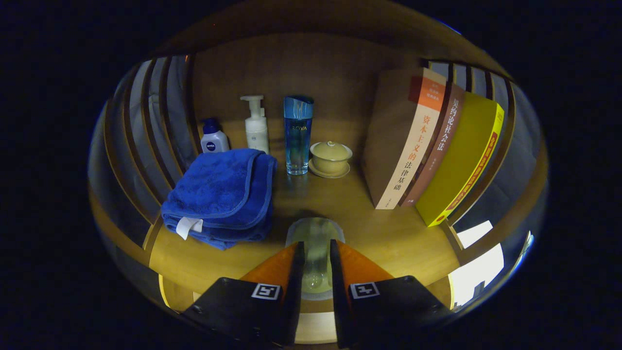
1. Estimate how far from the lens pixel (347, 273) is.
About 82 millimetres
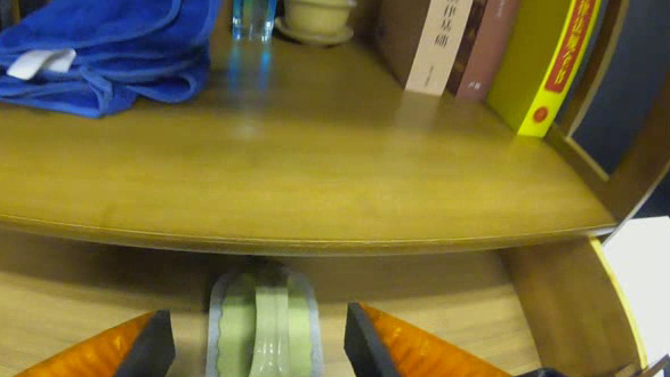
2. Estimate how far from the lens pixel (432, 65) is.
About 320 millimetres
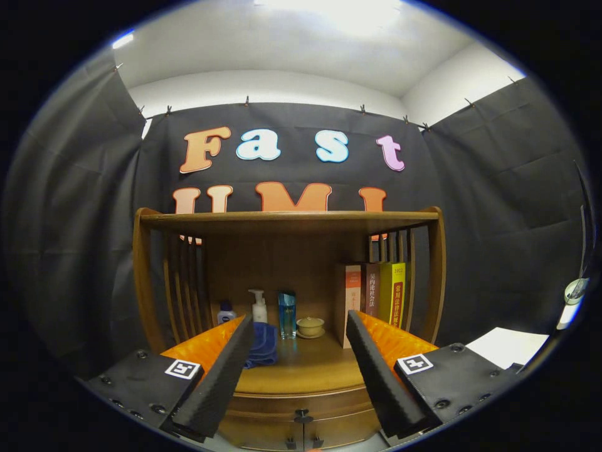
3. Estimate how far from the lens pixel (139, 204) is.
About 857 millimetres
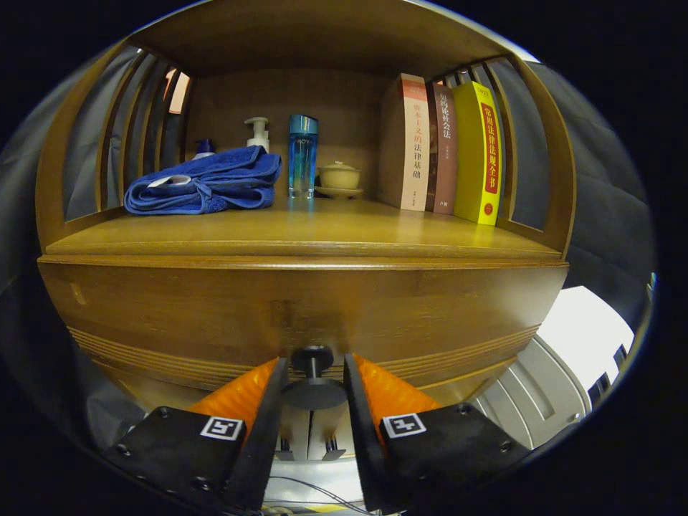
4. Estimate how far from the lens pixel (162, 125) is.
About 249 millimetres
